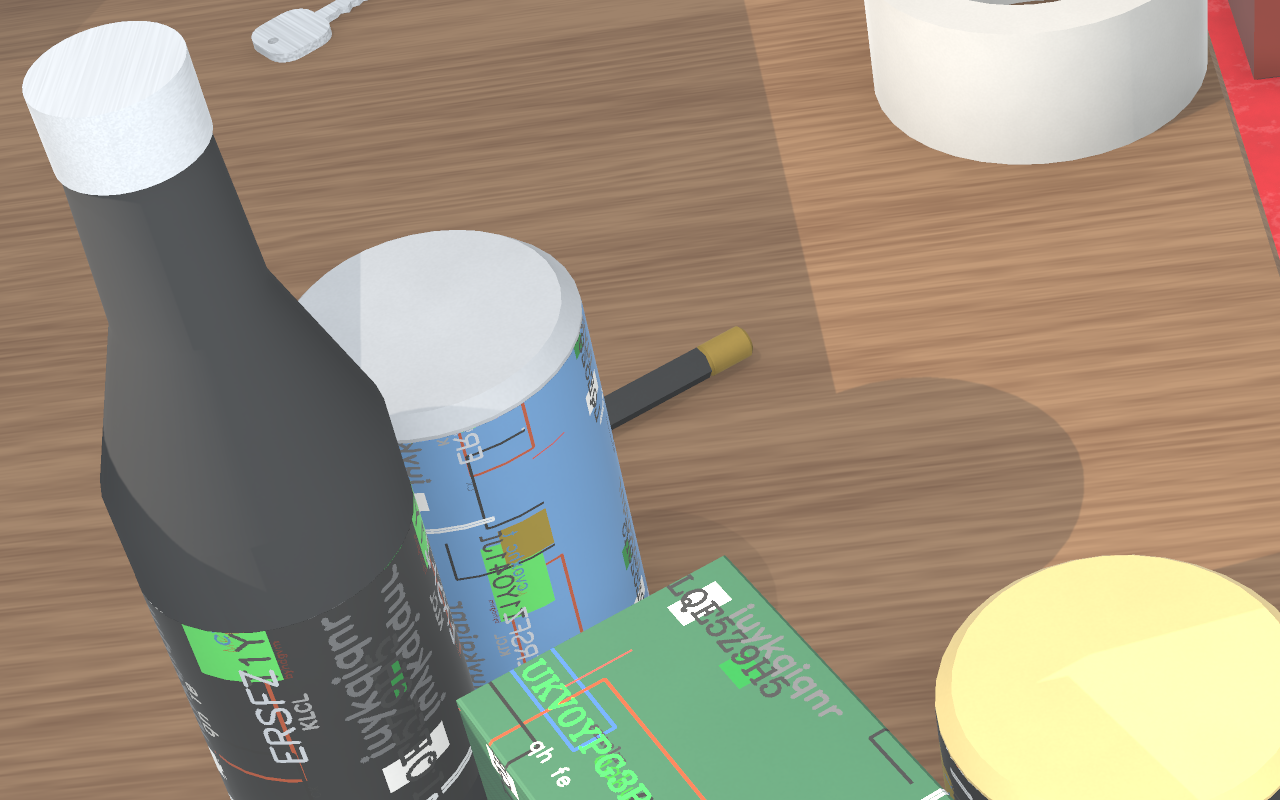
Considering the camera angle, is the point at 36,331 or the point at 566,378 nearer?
the point at 566,378

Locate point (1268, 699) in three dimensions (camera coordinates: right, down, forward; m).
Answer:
(0.138, 0.066, 0.531)

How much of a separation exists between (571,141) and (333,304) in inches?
9.46

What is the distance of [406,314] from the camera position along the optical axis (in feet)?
1.840

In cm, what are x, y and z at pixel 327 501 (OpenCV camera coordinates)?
(-6.1, 2.0, 47.2)

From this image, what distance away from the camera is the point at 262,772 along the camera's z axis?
0.516m

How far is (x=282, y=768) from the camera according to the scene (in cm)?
51.2

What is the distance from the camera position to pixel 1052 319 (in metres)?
0.690

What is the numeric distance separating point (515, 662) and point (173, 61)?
0.205 m

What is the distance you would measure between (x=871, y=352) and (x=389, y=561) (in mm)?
237

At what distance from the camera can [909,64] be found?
745 millimetres

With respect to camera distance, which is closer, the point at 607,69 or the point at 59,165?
the point at 59,165

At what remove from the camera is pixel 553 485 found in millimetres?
557

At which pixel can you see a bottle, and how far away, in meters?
(248, 457), 0.462 meters

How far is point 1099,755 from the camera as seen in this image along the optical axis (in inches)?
20.77

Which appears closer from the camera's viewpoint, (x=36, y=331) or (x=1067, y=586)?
(x=1067, y=586)

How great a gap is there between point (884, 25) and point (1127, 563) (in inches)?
9.43

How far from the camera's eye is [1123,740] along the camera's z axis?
1.737ft
